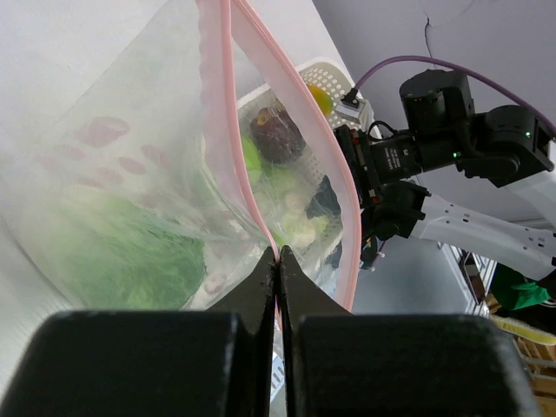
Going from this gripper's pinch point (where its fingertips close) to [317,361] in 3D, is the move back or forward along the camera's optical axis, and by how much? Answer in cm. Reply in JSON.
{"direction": "back", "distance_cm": 11.5}

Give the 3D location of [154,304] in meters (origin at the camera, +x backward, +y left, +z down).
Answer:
(-0.392, 0.147, 0.115)

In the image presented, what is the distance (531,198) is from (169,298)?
17.95 inches

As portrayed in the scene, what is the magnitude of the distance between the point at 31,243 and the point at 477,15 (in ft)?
2.560

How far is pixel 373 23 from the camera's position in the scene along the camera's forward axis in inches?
28.33

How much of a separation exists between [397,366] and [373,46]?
0.836 meters

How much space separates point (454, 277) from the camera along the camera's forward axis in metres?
0.904

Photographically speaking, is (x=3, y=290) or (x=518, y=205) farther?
(x=518, y=205)

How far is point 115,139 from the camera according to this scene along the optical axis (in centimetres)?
40.5

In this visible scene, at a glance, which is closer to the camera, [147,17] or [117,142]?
[117,142]

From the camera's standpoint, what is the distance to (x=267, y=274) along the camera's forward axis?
108 millimetres

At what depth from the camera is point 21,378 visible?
3.0 cm

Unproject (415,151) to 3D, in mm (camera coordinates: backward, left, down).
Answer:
(-422, -173, -70)

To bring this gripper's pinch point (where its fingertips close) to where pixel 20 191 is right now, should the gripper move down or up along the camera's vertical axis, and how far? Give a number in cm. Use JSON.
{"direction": "up", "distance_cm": 3.3}

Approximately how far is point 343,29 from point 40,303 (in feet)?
2.513

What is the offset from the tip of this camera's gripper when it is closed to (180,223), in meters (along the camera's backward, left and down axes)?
(-0.264, 0.120, 0.003)

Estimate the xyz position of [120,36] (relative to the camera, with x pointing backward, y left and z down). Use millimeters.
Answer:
(-425, 203, -217)

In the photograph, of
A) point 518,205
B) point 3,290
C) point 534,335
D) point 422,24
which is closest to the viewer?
point 3,290

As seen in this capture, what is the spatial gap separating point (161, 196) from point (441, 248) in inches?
29.66

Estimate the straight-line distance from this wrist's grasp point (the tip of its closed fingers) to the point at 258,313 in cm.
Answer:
7.3

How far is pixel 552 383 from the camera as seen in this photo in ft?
7.395

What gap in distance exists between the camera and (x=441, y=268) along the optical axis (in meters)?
0.864

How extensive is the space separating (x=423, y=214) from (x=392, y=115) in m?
0.388

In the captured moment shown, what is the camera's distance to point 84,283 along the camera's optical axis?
0.362m

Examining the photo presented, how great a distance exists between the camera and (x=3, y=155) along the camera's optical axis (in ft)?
1.076

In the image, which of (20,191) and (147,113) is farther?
(147,113)

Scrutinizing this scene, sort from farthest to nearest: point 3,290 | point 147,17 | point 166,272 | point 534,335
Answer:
point 534,335
point 147,17
point 166,272
point 3,290
